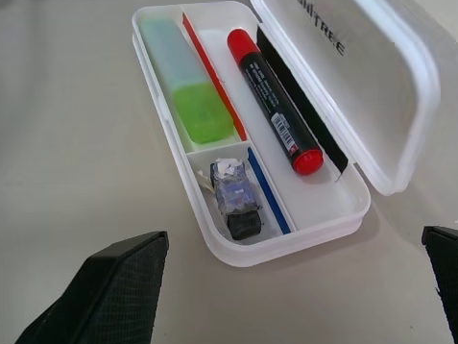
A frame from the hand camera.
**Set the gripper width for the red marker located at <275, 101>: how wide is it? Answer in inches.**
0.7

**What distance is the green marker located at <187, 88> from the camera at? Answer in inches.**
8.7

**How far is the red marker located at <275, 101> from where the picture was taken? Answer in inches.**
8.8

